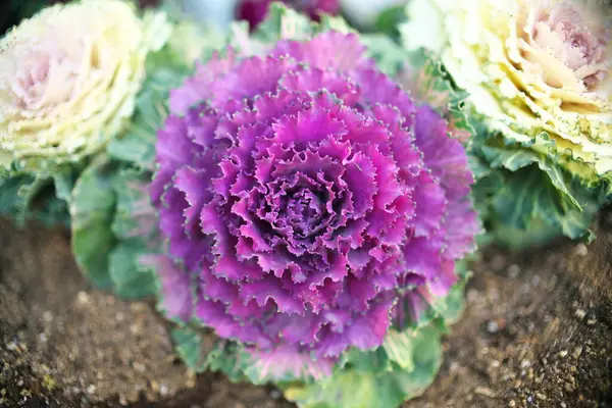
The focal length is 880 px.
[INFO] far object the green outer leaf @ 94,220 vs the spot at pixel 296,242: the green outer leaf @ 94,220
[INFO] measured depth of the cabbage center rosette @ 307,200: 0.482 metres
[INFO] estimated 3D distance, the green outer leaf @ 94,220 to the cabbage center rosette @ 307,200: 0.190 metres
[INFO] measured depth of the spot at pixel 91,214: 0.596 metres
